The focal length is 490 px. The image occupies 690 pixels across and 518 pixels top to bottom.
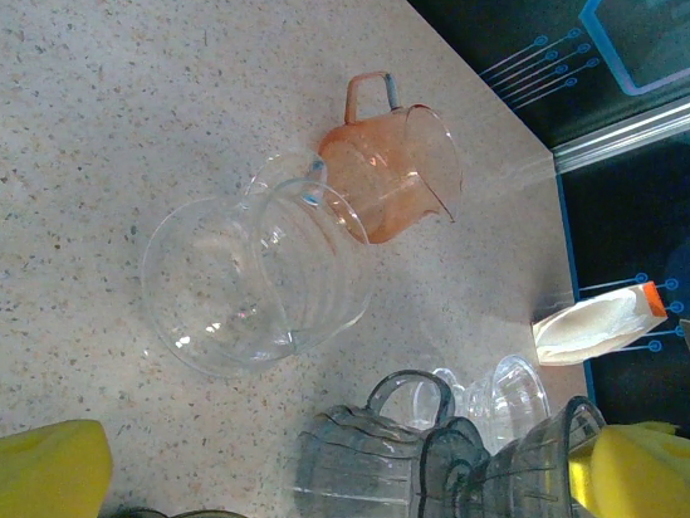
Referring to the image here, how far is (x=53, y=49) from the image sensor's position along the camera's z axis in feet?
0.868

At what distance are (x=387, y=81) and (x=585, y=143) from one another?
25.53 inches

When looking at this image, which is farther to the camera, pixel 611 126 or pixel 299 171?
pixel 611 126

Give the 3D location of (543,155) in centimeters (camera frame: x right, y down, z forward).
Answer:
(34.5, -18.0, 85.4)

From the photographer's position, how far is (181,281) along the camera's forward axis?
0.286 meters

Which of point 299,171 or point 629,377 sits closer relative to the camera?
point 299,171

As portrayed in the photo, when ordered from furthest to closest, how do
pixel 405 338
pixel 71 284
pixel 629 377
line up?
pixel 629 377 > pixel 405 338 > pixel 71 284

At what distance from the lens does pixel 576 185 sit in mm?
905

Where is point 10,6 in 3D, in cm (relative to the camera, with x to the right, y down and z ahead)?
(-17.4, -13.1, 25.3)

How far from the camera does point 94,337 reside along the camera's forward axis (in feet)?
0.797

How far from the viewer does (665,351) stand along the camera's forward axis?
2.399 ft

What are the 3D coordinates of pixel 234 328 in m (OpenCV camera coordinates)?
(-0.069, 0.044, 0.305)

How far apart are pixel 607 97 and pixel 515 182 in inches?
9.42

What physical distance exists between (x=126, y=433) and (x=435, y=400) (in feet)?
0.915

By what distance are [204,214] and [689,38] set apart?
0.731m

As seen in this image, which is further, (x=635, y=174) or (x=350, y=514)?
(x=635, y=174)

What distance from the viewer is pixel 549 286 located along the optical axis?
723 millimetres

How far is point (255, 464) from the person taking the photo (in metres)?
0.292

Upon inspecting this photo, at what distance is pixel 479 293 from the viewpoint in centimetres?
55.4

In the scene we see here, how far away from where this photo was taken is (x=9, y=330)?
0.712ft

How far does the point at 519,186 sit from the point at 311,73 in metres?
0.423

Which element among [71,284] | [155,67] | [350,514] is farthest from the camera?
[155,67]

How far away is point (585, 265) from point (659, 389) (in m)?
0.229
